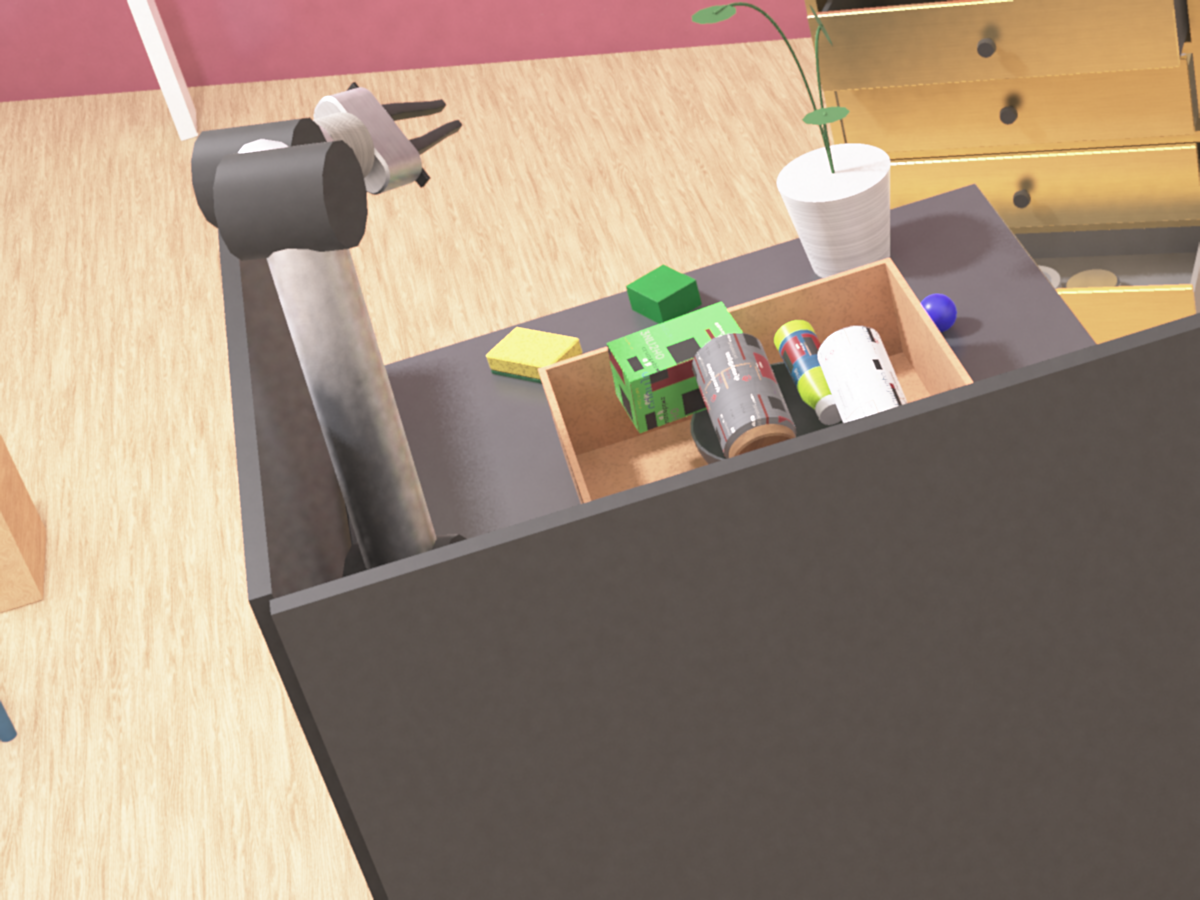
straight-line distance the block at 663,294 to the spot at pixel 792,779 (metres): 0.85
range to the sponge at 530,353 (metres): 2.66
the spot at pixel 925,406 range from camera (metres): 1.81
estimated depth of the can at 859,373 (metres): 2.26
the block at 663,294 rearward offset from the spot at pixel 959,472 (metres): 0.85
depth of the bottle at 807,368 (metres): 2.35
